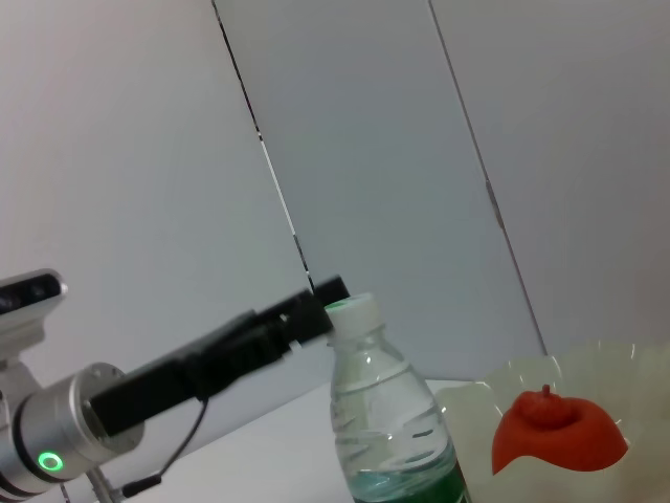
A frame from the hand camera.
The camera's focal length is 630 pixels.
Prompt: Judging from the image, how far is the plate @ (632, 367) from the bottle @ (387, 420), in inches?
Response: Around 10.5 inches.

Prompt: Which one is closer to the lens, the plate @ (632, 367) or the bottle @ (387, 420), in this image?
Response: The bottle.

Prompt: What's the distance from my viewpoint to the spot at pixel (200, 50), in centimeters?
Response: Around 92.4 centimeters.

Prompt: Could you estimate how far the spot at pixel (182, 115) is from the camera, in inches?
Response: Around 35.2 inches.

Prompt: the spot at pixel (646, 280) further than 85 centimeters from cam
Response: No.

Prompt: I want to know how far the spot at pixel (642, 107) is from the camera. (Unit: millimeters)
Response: Around 476 millimeters.

